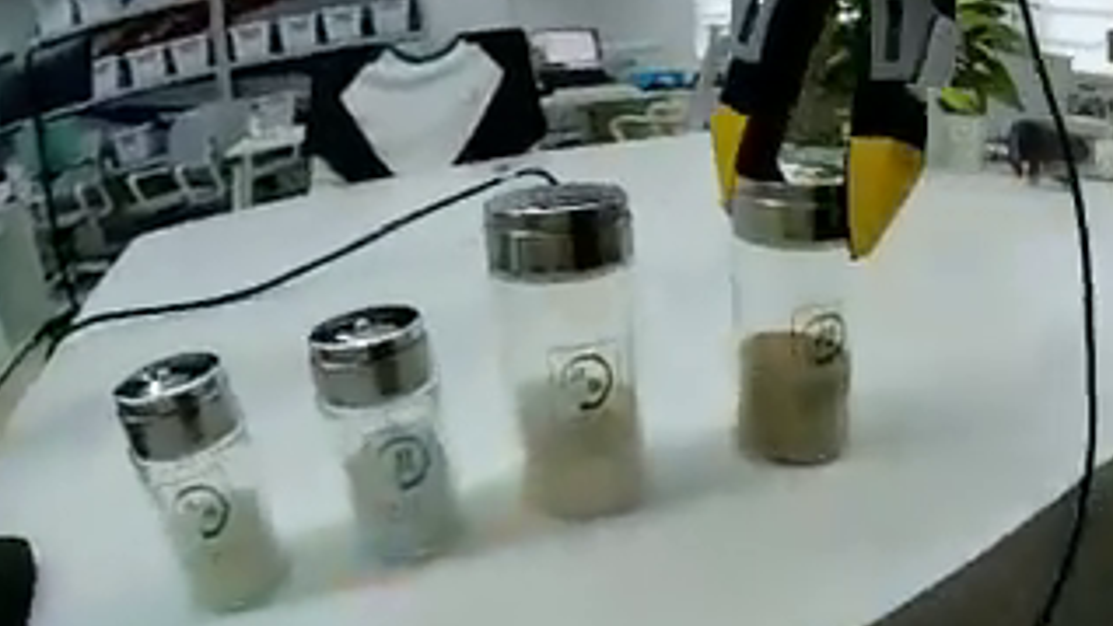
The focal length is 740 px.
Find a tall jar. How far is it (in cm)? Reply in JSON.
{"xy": [558, 239], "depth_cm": 25.0}
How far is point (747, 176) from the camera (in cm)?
30.9
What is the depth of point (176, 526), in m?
0.23
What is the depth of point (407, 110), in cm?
133.2
